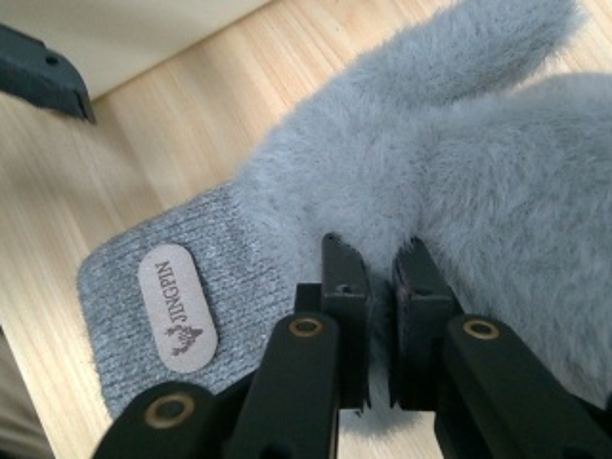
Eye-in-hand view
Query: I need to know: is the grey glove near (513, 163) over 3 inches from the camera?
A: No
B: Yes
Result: B
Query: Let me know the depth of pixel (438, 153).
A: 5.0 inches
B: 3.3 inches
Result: A
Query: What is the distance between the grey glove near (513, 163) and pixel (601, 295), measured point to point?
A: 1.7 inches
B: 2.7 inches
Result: A
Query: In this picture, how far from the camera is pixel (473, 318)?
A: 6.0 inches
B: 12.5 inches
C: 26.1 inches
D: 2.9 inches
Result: D
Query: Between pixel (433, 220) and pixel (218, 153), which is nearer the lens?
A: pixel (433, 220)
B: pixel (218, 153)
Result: A
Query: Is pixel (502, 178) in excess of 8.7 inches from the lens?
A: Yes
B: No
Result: B
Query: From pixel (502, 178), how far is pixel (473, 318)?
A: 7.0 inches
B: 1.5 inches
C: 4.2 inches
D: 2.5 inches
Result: D
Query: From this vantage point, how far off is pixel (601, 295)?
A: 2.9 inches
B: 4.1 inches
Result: B
